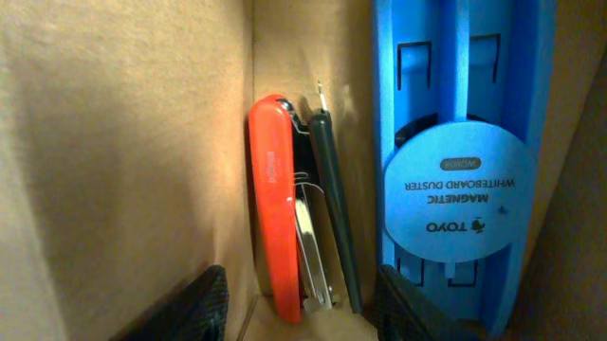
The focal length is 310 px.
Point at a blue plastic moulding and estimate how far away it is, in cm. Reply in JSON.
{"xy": [462, 60], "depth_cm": 9.5}
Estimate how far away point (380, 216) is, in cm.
11.6
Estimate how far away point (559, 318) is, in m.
0.119
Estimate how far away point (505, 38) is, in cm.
9.9
